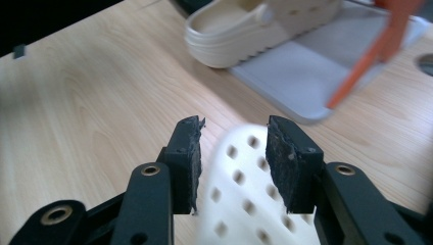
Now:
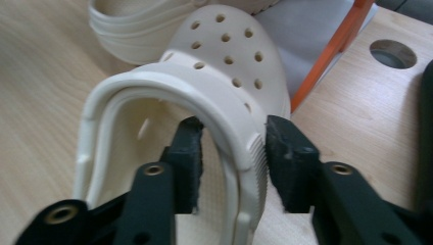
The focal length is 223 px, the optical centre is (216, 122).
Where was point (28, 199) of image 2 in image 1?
[139, 151]
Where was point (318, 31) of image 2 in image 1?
[364, 45]
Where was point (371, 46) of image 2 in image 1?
[417, 59]
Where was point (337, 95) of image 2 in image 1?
[377, 99]
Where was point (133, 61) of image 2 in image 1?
[211, 65]
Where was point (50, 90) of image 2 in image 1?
[151, 83]
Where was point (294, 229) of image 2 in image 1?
hidden
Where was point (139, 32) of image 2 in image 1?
[219, 44]
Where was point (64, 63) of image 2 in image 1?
[160, 66]
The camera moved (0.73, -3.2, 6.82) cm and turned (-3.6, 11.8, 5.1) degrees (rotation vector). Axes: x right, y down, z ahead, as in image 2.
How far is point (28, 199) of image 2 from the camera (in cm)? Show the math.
In image 1: (139, 151)
Lens distortion: small
With the camera's turn undone = (139, 151) rotated by (3.6, -11.8, -5.1) degrees = (86, 148)
Disparity in x = 86 - 28 = 58 px
Pixels from centre = 86 - 216 = -130 px
Depth = (focal length * move right - pixels from centre * move ahead) / disparity = (223 * 0.73 - (-130) * 6.82) / 58 = (162.79 - (-886.6)) / 58 = 1049.39 / 58 = 18.1 cm
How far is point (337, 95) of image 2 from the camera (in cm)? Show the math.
In image 1: (377, 99)
Lens distortion: small
With the camera's turn undone = (377, 99) rotated by (3.6, -11.8, -5.1) degrees = (314, 77)
Disparity in x = 314 - 337 = -23 px
Pixels from centre = 314 - 216 = 98 px
Depth = (focal length * move right - pixels from centre * move ahead) / disparity = (223 * 0.73 - 98 * 6.82) / (-23) = (162.79 - 668.36) / (-23) = -505.57 / (-23) = 22.0 cm
